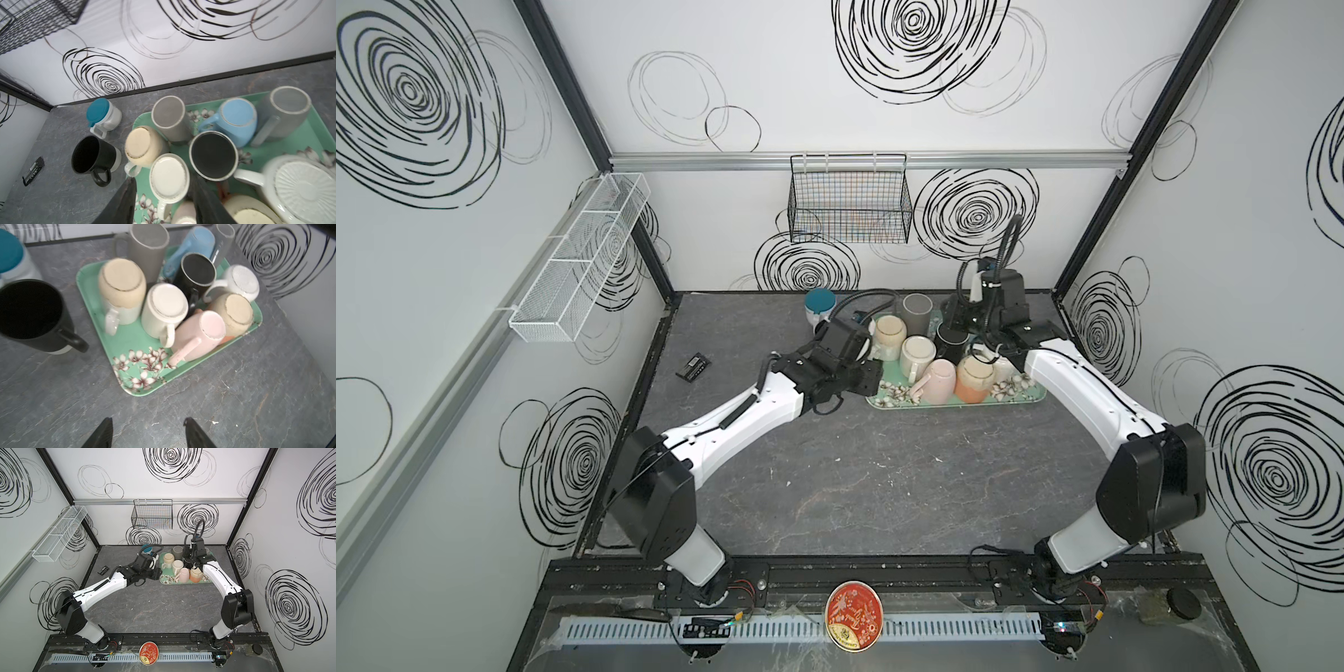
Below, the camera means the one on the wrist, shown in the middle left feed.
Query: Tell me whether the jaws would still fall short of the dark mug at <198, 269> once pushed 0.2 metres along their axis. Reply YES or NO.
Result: YES
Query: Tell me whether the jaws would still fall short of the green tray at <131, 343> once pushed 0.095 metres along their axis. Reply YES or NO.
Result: YES
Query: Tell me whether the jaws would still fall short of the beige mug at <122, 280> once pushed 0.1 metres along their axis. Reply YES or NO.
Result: YES
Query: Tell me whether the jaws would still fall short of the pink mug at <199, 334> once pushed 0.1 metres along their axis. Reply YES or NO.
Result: YES
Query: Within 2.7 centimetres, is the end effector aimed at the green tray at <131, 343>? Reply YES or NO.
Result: NO
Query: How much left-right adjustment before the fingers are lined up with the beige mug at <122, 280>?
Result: 4.2 centimetres left
